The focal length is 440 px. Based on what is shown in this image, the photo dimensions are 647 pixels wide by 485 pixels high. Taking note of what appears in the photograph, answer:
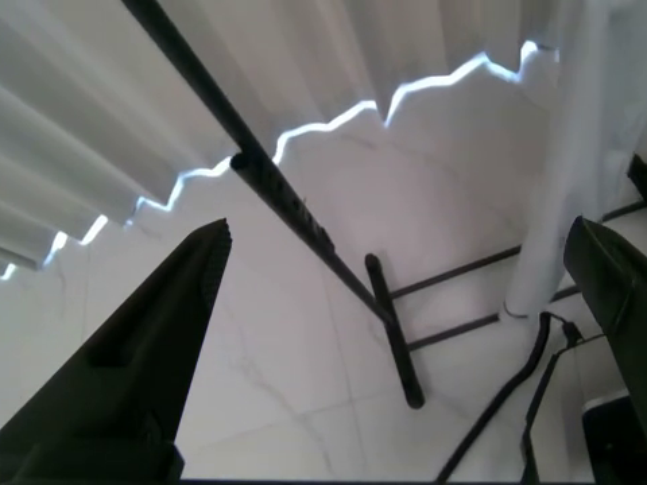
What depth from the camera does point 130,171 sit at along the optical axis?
4.550 ft

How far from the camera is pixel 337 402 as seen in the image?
106.3 cm

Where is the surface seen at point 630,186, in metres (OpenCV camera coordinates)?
(0.764, -0.140, 1.017)

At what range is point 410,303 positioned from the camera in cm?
110.1

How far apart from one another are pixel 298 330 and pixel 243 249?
1.050 feet

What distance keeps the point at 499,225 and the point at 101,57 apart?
106.6 cm

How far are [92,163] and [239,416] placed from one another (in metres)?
0.858

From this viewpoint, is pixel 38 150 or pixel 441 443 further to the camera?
pixel 38 150

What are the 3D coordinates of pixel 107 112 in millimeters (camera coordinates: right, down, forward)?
(-587, -356, 1249)

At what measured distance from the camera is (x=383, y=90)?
4.364ft

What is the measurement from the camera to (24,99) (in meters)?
1.109

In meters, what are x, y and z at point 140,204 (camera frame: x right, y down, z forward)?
(-0.616, -0.131, 1.550)

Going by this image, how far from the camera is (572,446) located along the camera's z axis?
858 mm

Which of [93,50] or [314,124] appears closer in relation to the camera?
[93,50]

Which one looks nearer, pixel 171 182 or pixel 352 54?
pixel 352 54

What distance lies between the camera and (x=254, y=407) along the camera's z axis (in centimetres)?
113.1

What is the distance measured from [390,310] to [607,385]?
1.655 ft

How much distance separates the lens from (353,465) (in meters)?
0.991

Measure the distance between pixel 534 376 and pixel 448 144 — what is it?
0.673 metres

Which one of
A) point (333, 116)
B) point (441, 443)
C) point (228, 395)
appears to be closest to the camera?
point (441, 443)

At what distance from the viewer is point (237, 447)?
3.610 ft

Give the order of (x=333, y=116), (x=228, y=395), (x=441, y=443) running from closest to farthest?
(x=441, y=443)
(x=228, y=395)
(x=333, y=116)

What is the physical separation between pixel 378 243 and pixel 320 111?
491mm
